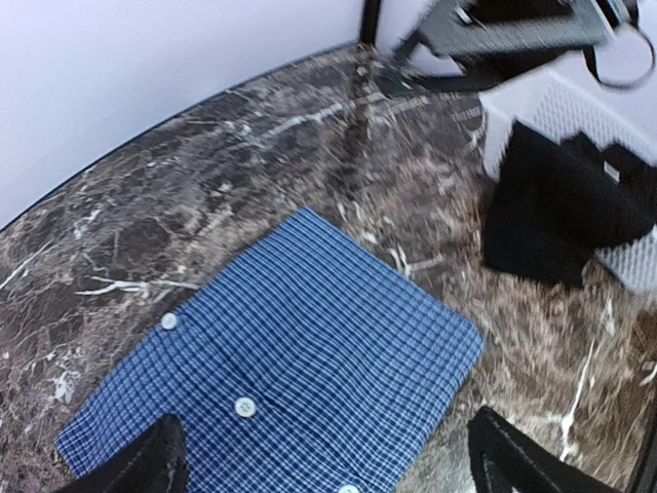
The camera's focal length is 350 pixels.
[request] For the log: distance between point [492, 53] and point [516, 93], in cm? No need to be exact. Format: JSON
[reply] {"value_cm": 43}
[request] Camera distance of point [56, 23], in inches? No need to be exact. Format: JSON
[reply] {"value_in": 10}
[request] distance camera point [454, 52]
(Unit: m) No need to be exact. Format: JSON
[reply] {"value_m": 0.11}
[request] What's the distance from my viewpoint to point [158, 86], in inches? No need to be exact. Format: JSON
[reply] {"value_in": 17}
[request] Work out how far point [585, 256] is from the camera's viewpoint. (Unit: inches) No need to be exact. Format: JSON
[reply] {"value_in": 13}
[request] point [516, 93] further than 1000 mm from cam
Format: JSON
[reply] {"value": false}
